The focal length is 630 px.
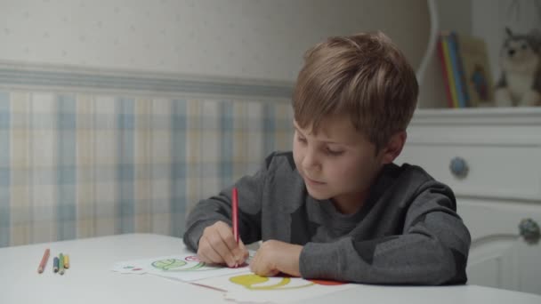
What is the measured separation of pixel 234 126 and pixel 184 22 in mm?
352

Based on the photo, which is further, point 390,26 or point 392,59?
point 390,26

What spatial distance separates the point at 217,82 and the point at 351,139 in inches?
38.8

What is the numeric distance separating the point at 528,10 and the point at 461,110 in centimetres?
74

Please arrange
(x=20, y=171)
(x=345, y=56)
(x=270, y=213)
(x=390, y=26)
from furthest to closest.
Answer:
(x=390, y=26) > (x=20, y=171) > (x=270, y=213) > (x=345, y=56)

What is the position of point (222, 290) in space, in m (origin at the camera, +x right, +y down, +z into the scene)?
(-0.06, 0.18, 0.79)

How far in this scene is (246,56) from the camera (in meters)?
2.00

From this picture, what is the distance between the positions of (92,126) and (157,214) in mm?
323

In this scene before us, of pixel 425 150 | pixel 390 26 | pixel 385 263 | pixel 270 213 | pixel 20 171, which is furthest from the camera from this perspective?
pixel 390 26

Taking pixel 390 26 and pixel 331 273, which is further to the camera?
pixel 390 26

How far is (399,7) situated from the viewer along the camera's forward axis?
96.7 inches

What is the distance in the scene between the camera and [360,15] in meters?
2.32

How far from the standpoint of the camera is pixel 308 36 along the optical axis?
2.17m

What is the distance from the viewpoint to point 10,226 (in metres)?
1.55

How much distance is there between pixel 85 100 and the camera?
64.9 inches

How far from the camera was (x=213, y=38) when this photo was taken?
6.28 ft

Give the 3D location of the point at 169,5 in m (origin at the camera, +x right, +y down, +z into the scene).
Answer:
(-0.29, -0.42, 1.80)

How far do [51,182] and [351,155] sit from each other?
0.91m

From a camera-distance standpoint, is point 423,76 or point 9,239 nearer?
point 9,239

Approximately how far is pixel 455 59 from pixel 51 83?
4.61ft

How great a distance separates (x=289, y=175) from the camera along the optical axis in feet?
3.97

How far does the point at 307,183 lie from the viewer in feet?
3.47

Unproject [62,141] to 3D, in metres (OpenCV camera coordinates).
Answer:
(-0.54, -0.03, 1.61)
